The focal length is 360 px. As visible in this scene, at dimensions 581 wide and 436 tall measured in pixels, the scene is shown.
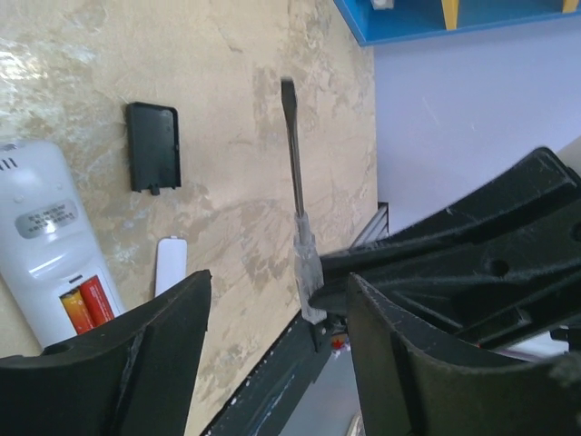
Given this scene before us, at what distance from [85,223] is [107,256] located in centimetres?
3.9

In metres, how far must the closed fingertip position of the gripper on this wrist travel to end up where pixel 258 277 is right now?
0.23

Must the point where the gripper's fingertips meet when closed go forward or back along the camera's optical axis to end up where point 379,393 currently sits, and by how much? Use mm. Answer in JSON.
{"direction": "back", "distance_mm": 53}

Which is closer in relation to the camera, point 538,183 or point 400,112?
point 538,183

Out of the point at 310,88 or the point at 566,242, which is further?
the point at 310,88

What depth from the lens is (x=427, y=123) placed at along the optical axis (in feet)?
2.19

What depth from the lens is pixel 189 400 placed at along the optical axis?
0.12 meters

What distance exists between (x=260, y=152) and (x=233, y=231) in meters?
0.09

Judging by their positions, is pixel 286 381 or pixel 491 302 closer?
pixel 491 302

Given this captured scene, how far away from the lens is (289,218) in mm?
420

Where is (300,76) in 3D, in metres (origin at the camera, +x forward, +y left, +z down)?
(0.410, -0.004, -0.167)

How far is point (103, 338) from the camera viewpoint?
79mm

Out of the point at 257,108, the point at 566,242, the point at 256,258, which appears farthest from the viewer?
the point at 256,258

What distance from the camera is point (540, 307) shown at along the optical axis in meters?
0.16

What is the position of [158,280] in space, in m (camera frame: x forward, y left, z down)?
(0.252, 0.099, 0.042)

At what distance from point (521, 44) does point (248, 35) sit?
1.562 feet

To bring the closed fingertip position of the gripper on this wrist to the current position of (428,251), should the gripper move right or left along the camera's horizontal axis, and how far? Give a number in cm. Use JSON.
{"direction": "right", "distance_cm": 6.9}

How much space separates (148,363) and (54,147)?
0.14m

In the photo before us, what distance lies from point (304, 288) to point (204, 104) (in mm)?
191

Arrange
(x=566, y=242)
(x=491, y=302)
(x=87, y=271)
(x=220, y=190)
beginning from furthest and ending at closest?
(x=220, y=190) → (x=87, y=271) → (x=491, y=302) → (x=566, y=242)

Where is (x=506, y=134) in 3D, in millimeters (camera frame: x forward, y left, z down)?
(613, -367, -150)

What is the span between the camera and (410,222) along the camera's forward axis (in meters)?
0.78

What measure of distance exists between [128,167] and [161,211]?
40 millimetres

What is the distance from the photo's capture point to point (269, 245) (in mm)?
386

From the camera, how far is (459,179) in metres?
0.68

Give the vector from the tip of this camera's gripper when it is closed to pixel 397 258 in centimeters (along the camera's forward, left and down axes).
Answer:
(1.4, -5.4, -0.7)

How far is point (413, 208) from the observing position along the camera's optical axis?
2.488ft
